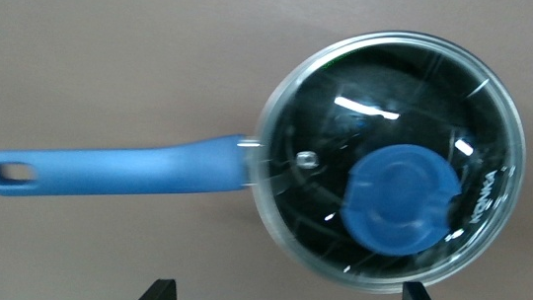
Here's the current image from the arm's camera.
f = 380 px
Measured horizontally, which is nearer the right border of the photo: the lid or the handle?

the lid

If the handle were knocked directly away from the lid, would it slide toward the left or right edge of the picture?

left

